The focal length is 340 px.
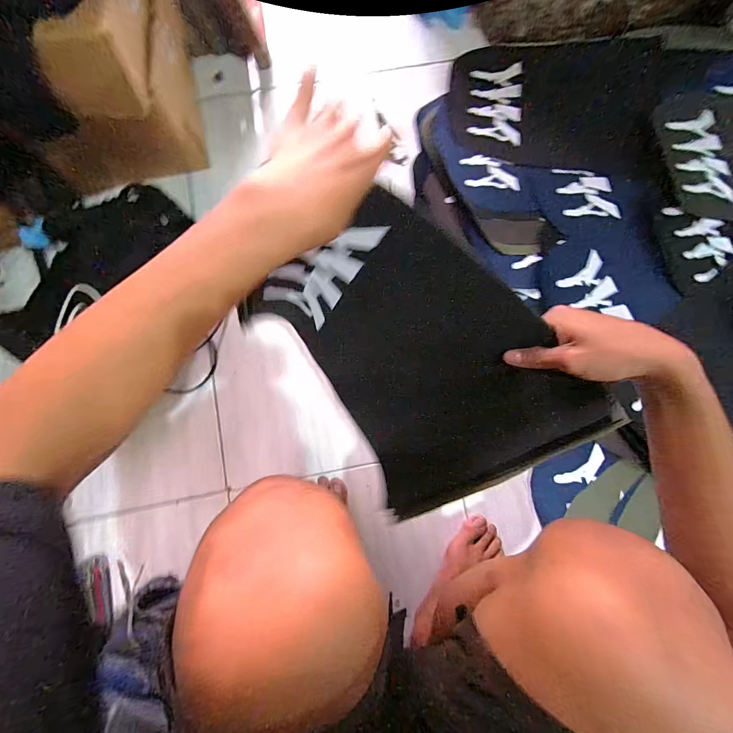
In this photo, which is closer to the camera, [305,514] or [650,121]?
[305,514]

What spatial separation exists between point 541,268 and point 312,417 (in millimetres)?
519

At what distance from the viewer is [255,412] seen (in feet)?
2.029

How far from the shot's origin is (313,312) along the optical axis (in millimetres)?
501

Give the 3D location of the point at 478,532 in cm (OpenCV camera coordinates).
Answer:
(18.6, 27.5, 56.7)

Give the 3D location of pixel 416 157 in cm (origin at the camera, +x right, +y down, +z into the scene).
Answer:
(10.0, -41.7, 68.3)

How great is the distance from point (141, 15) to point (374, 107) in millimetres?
416

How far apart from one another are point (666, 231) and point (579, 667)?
78.4 cm

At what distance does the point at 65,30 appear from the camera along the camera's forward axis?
396mm

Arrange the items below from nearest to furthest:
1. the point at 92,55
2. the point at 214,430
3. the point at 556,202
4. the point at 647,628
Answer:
the point at 647,628 → the point at 92,55 → the point at 214,430 → the point at 556,202

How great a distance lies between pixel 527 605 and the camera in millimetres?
209

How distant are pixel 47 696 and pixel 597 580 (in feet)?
0.980

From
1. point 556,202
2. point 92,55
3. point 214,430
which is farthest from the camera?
point 556,202

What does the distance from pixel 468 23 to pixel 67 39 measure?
0.728 m

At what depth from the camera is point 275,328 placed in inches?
24.74

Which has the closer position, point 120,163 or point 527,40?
point 120,163

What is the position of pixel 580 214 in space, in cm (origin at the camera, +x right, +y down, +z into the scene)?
(41.7, -29.7, 66.6)

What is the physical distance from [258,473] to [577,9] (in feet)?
3.481

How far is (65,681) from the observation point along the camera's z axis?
0.609ft

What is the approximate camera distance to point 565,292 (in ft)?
2.134

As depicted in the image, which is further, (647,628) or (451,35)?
(451,35)

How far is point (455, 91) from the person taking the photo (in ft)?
2.354

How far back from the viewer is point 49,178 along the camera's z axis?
0.603 meters
